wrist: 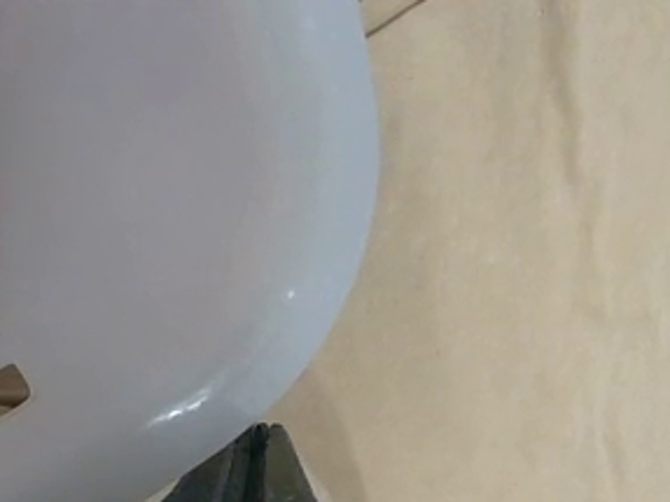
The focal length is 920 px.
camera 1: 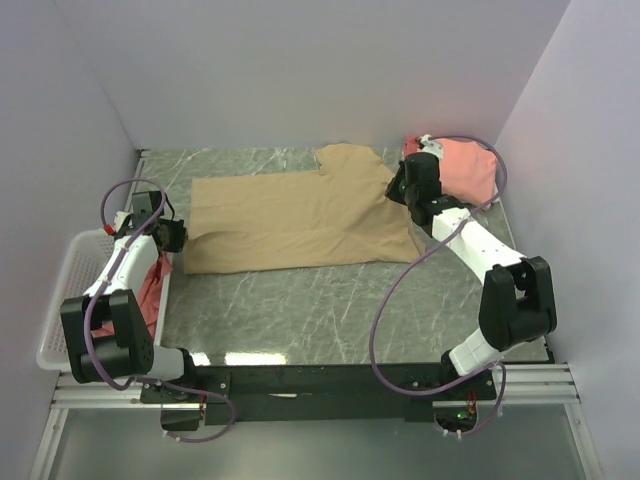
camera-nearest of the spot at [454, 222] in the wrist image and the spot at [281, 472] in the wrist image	the spot at [281, 472] in the wrist image
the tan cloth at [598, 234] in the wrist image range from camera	32.1 centimeters
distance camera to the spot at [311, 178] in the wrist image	11.2 centimeters
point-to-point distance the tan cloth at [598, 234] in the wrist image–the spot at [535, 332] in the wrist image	4.0 centimeters
